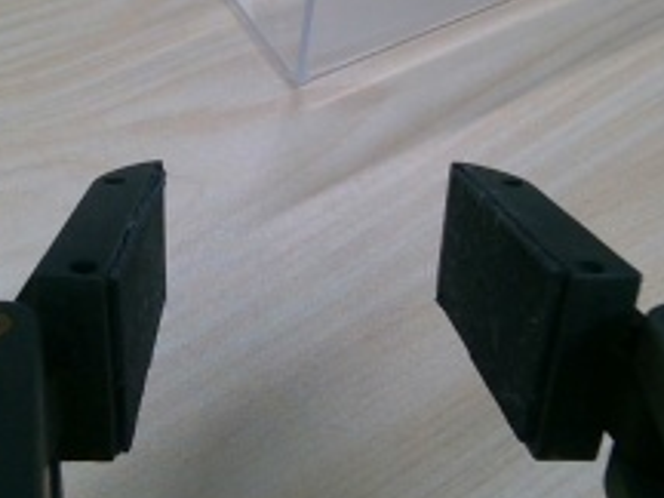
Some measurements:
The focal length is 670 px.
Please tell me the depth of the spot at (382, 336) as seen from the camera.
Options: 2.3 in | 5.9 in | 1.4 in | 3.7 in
5.9 in

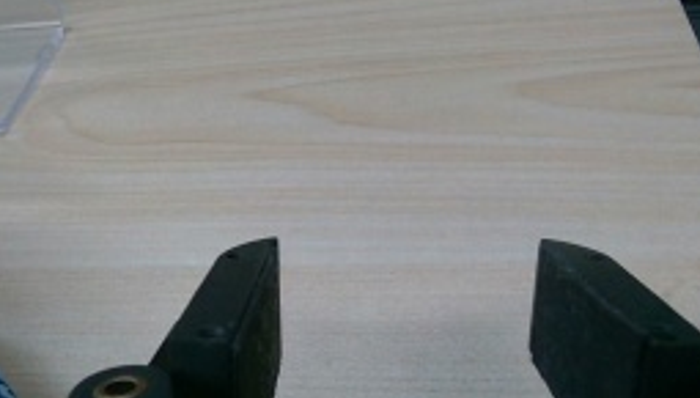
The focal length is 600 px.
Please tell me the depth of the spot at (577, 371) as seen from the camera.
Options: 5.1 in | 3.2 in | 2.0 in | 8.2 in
3.2 in

